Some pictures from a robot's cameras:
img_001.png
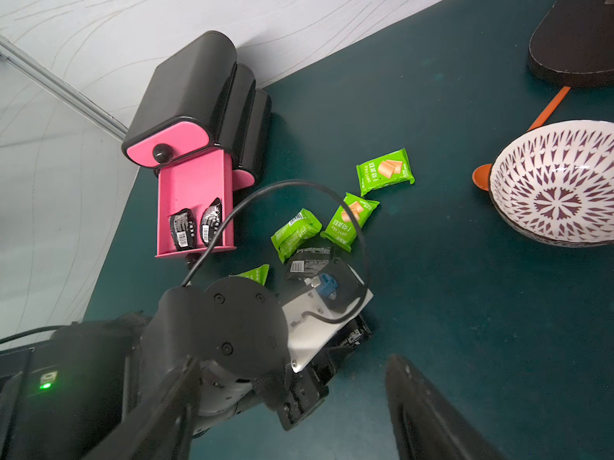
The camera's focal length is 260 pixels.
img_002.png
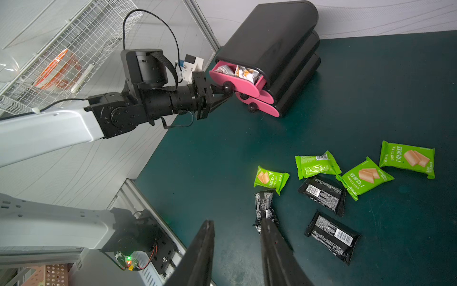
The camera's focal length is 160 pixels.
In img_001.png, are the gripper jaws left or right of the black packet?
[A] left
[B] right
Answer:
[B] right
